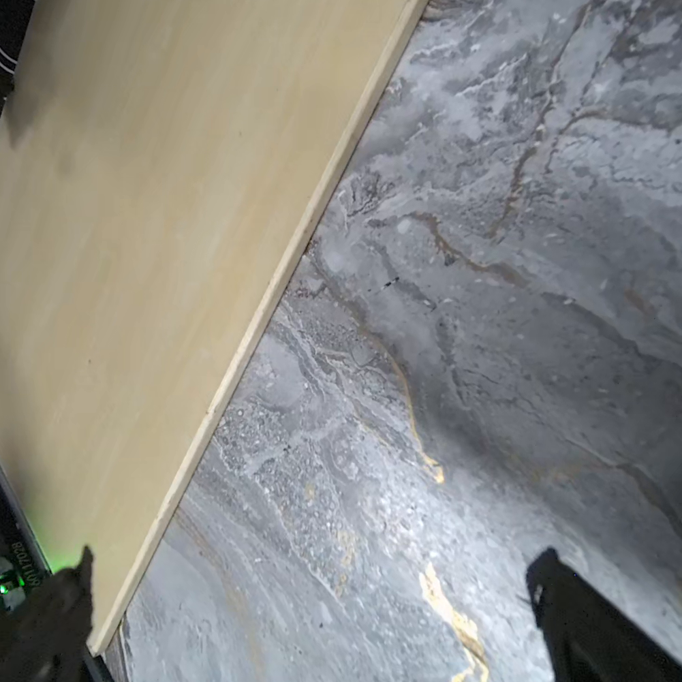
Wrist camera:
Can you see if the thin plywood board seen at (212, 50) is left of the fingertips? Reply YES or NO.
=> YES
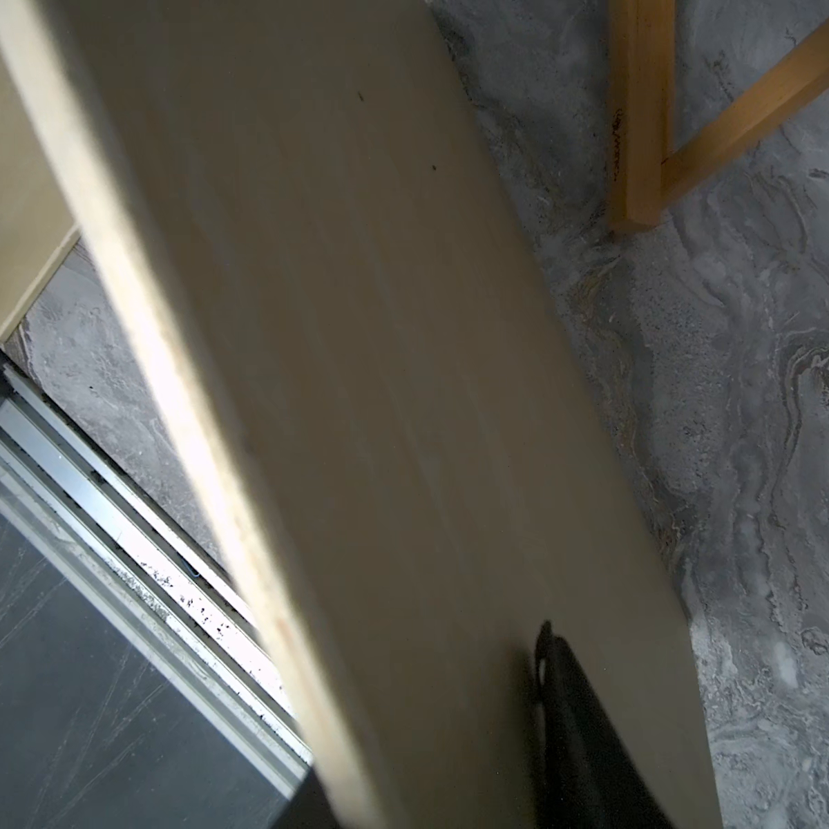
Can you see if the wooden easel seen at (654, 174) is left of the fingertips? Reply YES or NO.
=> NO
